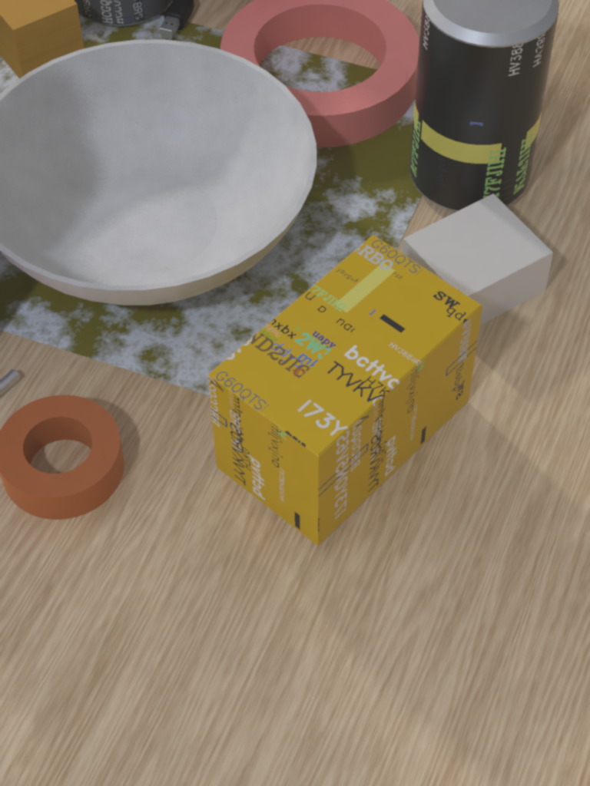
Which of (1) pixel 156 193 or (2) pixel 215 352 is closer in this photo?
(2) pixel 215 352

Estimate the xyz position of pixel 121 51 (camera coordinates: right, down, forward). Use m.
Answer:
(-0.094, -0.186, 0.780)

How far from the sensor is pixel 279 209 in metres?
0.744

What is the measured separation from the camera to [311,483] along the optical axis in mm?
614

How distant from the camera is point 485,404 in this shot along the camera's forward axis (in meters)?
0.699

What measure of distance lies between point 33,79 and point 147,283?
0.130 m

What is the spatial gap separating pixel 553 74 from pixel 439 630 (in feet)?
1.220

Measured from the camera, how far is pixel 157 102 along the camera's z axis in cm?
79.3

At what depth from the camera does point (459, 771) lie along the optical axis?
0.588 m

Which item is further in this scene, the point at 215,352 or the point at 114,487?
the point at 215,352

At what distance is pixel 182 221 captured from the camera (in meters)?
0.767

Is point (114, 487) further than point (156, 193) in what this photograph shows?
No

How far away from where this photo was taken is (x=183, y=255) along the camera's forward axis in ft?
2.467

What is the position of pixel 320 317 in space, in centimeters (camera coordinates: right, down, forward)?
(1.1, -3.4, 63.7)

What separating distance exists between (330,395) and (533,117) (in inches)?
8.38

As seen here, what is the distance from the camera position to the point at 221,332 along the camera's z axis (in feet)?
2.383

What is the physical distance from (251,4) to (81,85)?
0.125 metres
